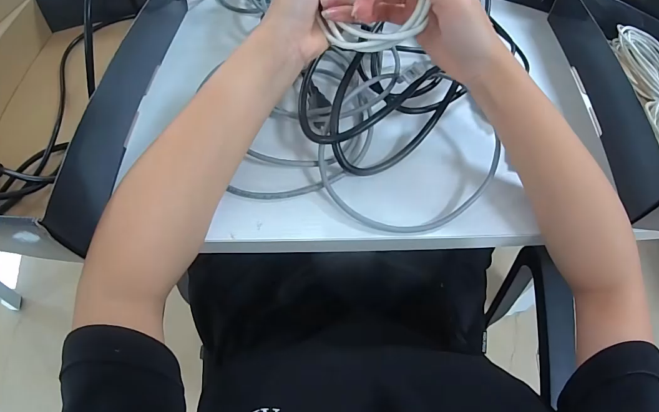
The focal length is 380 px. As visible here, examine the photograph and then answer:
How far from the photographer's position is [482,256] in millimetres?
514

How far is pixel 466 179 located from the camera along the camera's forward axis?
31.2 centimetres

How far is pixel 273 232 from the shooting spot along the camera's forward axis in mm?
283

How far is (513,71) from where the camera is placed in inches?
9.53

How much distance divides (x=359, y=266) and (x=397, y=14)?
0.781 ft

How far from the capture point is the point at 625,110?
0.352 meters

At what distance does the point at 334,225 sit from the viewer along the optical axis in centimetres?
28.8

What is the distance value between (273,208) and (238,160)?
46 millimetres

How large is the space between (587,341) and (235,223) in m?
0.294

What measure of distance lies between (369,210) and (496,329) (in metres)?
0.927

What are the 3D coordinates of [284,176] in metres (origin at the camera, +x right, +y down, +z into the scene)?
(-0.036, -0.023, 0.303)

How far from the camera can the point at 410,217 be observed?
292 mm

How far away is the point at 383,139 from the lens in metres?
0.321

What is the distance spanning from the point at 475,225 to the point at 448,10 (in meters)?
0.169

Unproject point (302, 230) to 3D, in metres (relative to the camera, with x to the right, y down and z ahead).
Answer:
(-0.020, 0.018, 0.285)

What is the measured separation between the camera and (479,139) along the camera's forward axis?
339 millimetres

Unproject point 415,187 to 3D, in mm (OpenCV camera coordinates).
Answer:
(69, -15, 304)
